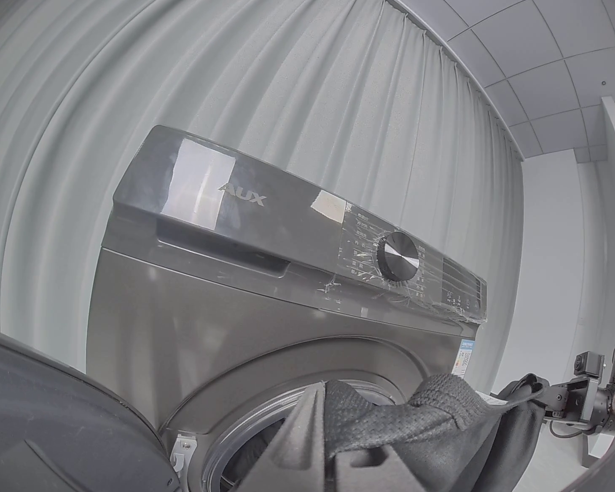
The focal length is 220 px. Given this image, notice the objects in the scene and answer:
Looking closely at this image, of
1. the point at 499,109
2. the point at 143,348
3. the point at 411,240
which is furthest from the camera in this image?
the point at 499,109

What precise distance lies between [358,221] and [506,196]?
226.8 cm

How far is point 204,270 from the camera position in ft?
0.60

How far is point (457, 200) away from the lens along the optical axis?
46.53 inches

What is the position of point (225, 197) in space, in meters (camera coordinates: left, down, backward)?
(0.072, -0.044, -0.188)

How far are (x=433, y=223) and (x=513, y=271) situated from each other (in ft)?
4.69

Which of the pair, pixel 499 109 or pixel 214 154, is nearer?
pixel 214 154

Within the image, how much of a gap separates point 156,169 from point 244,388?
225 millimetres

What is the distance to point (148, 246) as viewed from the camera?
0.17m

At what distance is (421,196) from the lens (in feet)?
3.43

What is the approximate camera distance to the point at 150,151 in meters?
0.17

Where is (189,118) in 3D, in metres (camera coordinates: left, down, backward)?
(0.401, -0.435, -0.649)

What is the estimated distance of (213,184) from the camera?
18.6cm

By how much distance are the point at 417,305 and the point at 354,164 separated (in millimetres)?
761

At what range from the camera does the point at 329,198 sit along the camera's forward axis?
0.775 ft

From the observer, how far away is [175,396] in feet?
0.54

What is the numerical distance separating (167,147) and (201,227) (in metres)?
0.09

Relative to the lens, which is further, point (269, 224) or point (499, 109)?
point (499, 109)

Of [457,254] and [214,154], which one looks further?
[457,254]

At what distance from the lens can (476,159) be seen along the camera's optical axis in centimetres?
134.2

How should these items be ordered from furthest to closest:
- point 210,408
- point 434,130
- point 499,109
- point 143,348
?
point 499,109, point 434,130, point 210,408, point 143,348

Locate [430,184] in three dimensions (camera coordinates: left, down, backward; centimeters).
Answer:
(-65.9, -34.9, -107.9)

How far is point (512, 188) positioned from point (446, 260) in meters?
2.39
